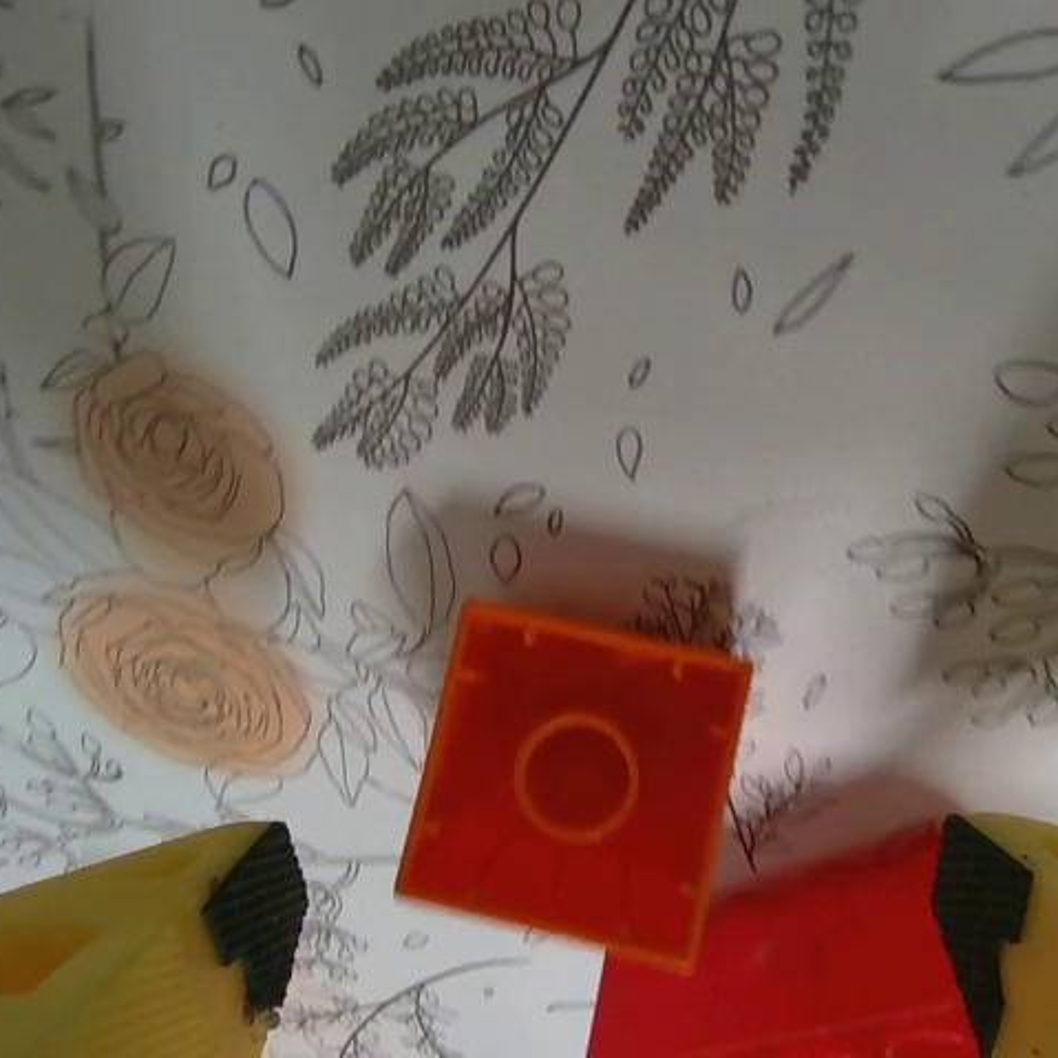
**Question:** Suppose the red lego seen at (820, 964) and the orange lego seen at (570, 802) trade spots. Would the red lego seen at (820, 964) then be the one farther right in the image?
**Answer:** no

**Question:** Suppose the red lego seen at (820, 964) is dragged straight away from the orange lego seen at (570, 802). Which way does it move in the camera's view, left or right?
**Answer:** right

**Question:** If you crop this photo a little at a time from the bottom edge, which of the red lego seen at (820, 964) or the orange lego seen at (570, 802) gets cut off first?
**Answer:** the red lego

